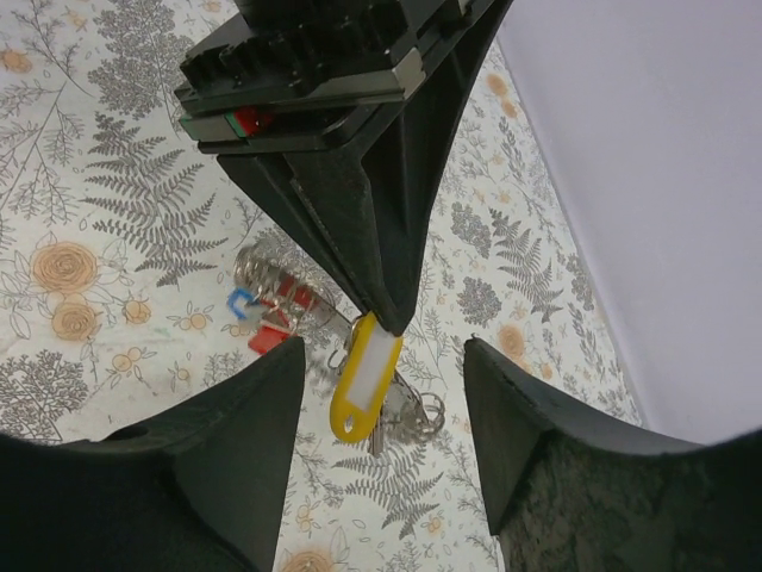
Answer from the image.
Quick one: depth of the yellow key tag seen at x=374, y=352?
(1) 10.3 centimetres
(2) 15.9 centimetres
(2) 15.9 centimetres
Compute the real length of the yellow key tag seen at x=374, y=352.
(1) 8.1 centimetres
(2) 1.9 centimetres
(3) 16.8 centimetres
(4) 3.9 centimetres
(4) 3.9 centimetres
